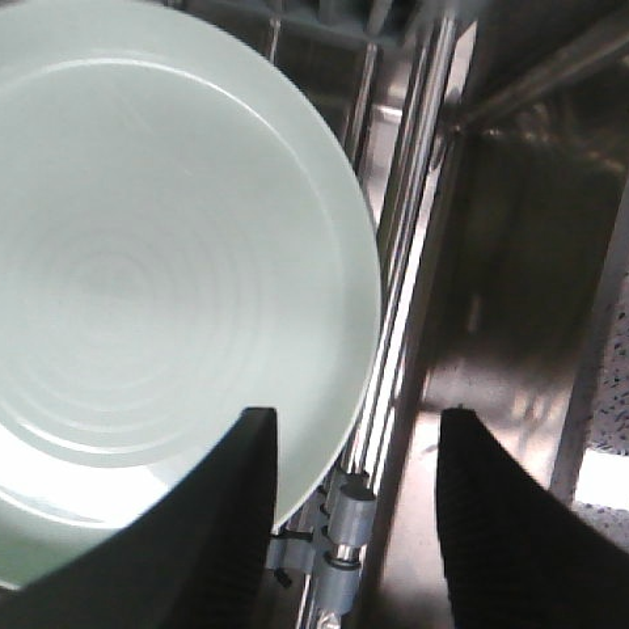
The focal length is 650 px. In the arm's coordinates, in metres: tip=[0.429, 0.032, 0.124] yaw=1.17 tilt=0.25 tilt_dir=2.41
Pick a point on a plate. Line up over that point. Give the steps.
Plate: pixel (160, 258)
Spot straight below the gripper: (335, 353)
Offset right in the picture ≈ -0.057 m
Offset up in the picture ≈ 0.027 m
Picture right, in the arm's axes = (cos(yaw), sin(yaw)) = (cos(1.17), sin(1.17)) = (0.390, 0.921)
Picture up, in the arm's axes = (-sin(yaw), cos(yaw)) = (-0.921, 0.390)
Move = offset right * picture right + offset up * picture up = -0.057 * (0.390, 0.921) + 0.027 * (-0.921, 0.390) = (-0.047, -0.042) m
Target = tip + move = (0.429, 0.032) + (-0.047, -0.042) = (0.382, -0.010) m
Length of the move = sqrt((-0.047)^2 + (-0.042)^2) = 0.063 m
Already lined up (within 0.02 m)? 0.063 >= 0.02, so no
